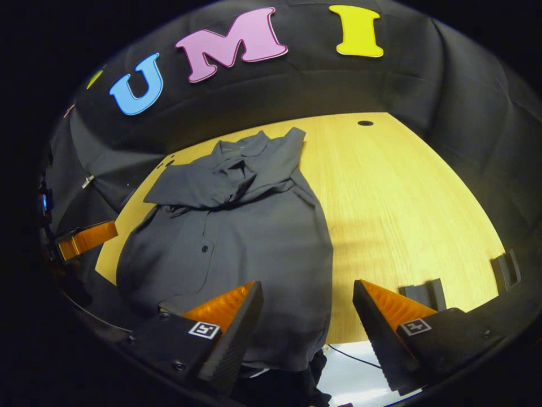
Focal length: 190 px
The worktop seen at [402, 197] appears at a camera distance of 25 centimeters.
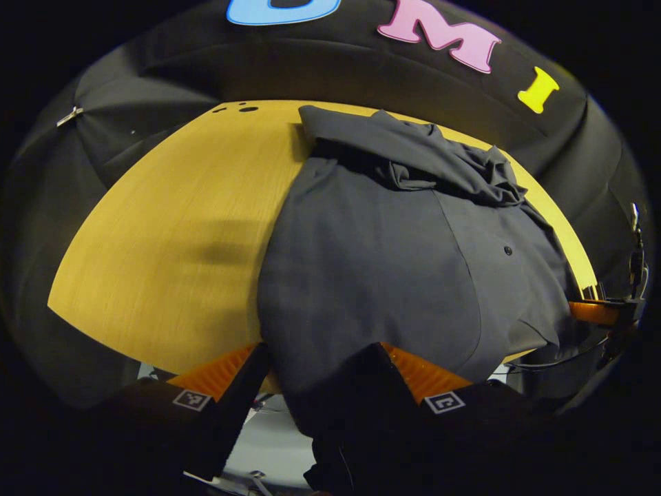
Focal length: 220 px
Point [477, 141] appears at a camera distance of 57 centimeters.
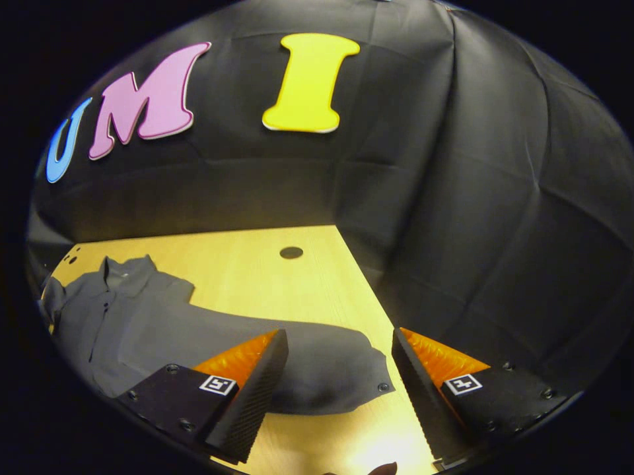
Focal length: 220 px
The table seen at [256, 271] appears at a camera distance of 41 centimeters.
